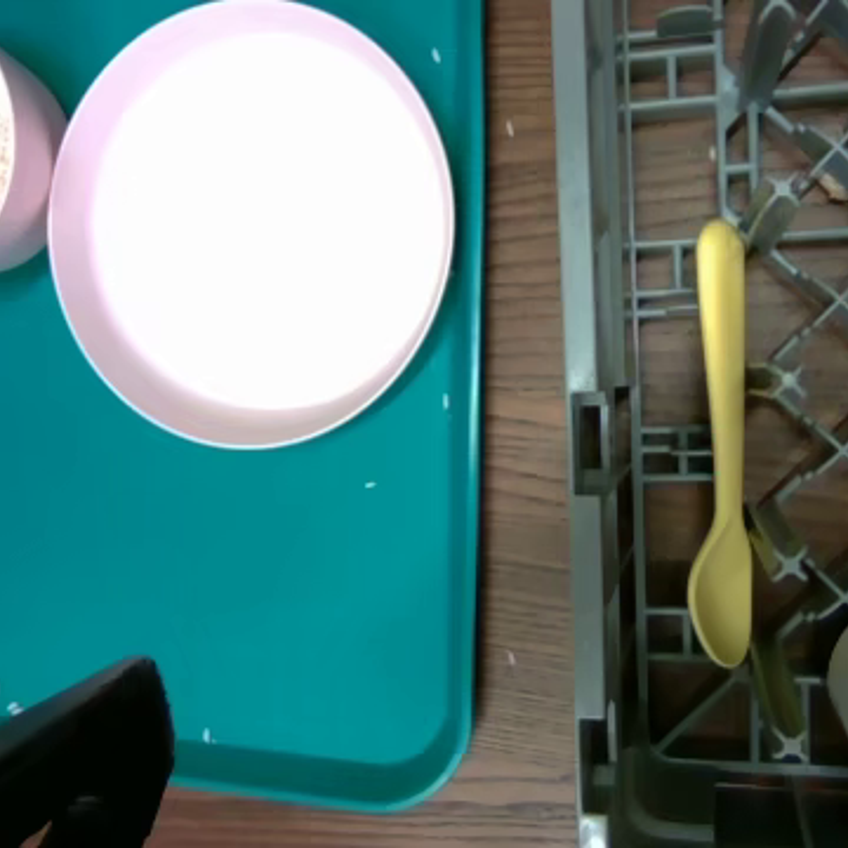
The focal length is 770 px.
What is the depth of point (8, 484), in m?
0.375
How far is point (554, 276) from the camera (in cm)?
31.4
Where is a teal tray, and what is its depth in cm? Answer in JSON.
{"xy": [100, 542], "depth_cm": 36.6}
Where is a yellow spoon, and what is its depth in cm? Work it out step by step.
Position in the image: (721, 564)
Edge pixels: (719, 222), (719, 663)
Apparent size = 663 - 222 = 441 px
Actual size ~ 15.1 cm
Distance = focal length * actual size / apparent size = 770 * 15.1 / 441 = 26.4 cm
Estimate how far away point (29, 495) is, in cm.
37.2
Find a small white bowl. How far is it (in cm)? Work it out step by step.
Position in the image: (250, 191)
Edge pixels: (50, 223), (453, 223)
Apparent size = 453 - 50 = 403 px
Actual size ~ 17.9 cm
Distance = focal length * actual size / apparent size = 770 * 17.9 / 403 = 34.2 cm
